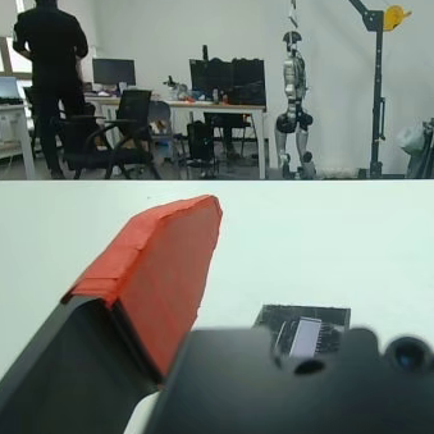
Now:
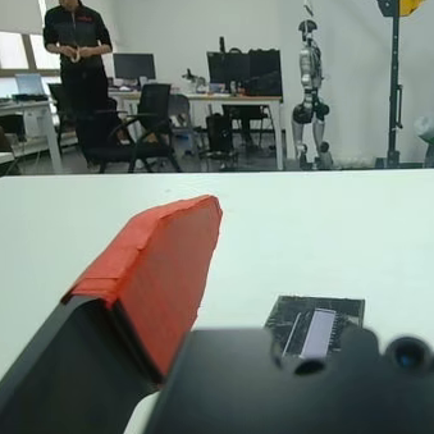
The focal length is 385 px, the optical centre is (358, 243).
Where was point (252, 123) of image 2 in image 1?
[234, 131]
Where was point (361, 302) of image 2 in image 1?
[347, 311]
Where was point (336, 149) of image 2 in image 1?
[319, 159]
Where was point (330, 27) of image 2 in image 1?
[315, 39]
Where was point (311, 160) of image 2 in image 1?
[294, 170]
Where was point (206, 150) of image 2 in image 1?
[186, 158]
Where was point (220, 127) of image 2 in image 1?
[201, 135]
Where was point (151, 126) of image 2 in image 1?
[130, 132]
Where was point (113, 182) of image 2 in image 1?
[92, 188]
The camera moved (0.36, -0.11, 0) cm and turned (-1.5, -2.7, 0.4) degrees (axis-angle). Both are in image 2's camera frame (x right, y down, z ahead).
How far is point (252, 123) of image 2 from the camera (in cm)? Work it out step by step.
Same point in image 1: (234, 131)
Lens distortion: small
Without the rotation = (234, 131) rotated by (1.5, 2.7, -0.4) degrees = (252, 122)
Parallax in y = 122 - 123 = -1 px, too small to triangulate
Depth ≈ 357.5 cm
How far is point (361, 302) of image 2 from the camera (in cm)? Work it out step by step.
Same point in image 1: (347, 311)
Lens distortion: small
Without the rotation = (347, 311) rotated by (1.5, 2.7, -0.4) degrees = (366, 301)
Parallax in x = 366 - 361 = 5 px, too small to triangulate
Depth ≈ 23.4 cm
